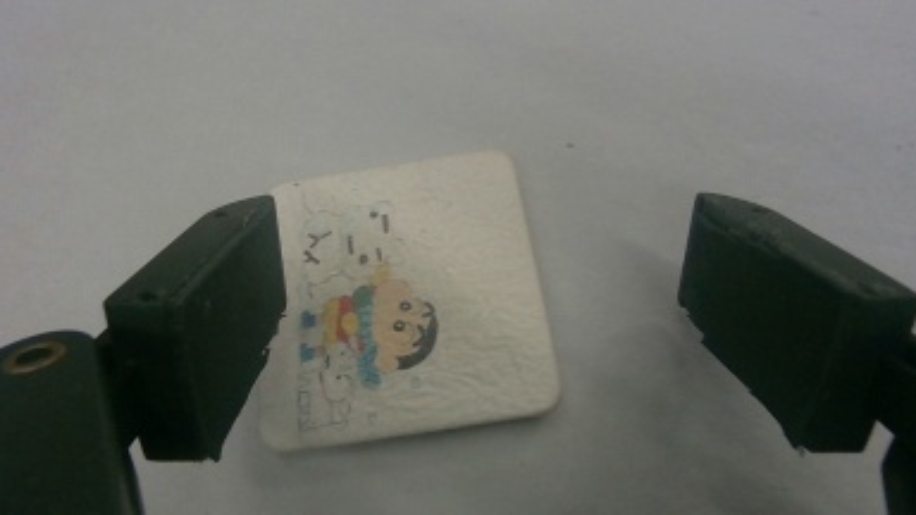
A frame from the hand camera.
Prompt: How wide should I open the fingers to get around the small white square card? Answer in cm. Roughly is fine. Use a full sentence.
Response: The small white square card is roughly 5 centimeters across.

